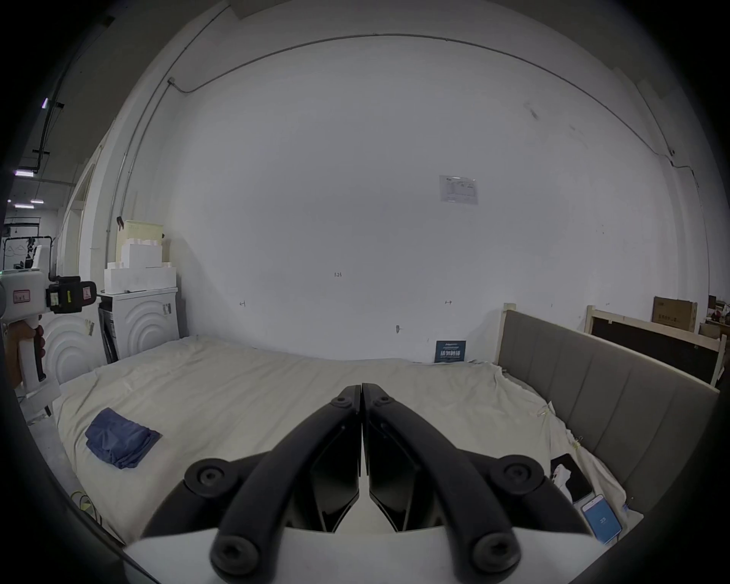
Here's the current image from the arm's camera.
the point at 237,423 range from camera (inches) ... 19.1
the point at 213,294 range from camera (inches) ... 49.5
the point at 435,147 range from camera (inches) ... 40.7
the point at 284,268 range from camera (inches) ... 46.5
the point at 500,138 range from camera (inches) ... 38.1
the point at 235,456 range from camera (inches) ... 14.3
